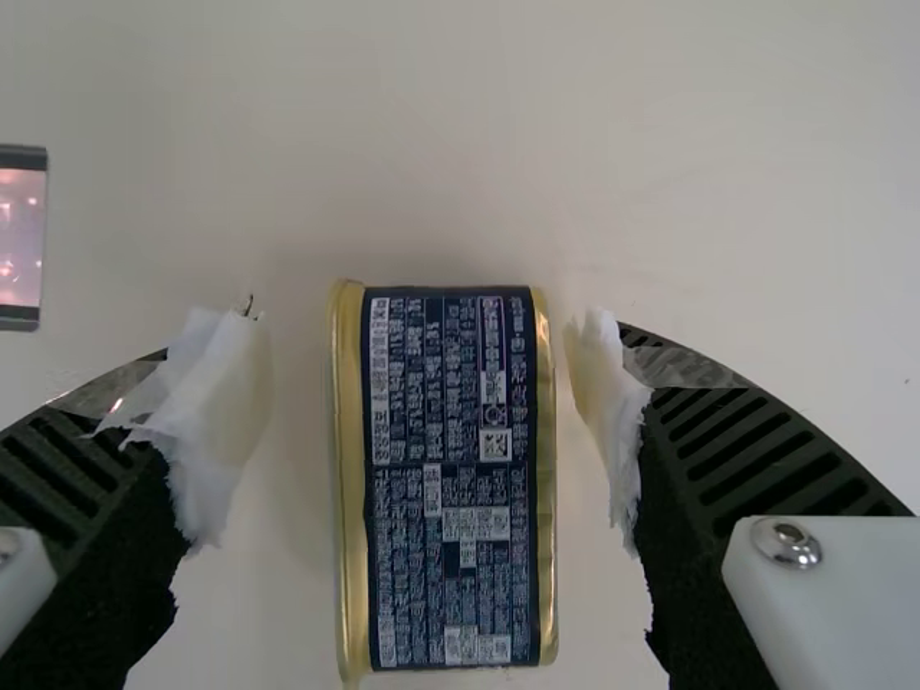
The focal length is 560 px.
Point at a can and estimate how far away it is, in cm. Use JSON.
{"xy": [442, 380], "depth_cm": 12.8}
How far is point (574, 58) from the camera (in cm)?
17.9
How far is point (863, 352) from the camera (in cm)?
18.1
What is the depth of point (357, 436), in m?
0.128
